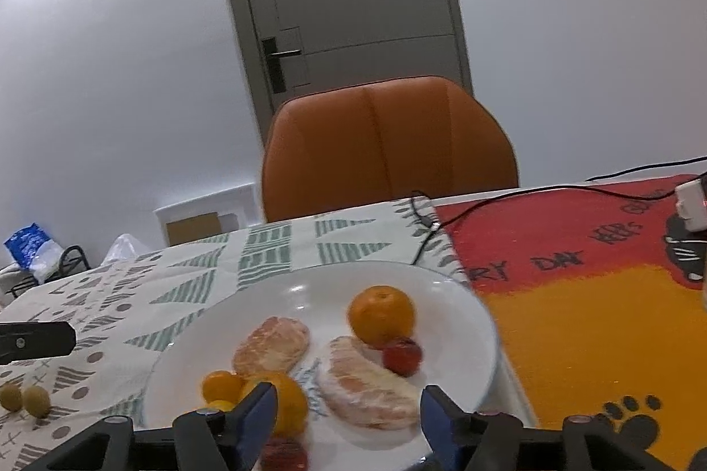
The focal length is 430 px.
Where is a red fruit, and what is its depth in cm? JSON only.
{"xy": [402, 355], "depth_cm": 24.2}
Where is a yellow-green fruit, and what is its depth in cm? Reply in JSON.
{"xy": [35, 396], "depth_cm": 27.5}
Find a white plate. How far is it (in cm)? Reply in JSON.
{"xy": [351, 461], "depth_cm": 20.0}
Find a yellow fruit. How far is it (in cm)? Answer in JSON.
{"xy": [291, 398], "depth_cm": 21.4}
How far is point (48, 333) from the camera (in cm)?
16.0
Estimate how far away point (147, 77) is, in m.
1.472
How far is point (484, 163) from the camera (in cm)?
74.1
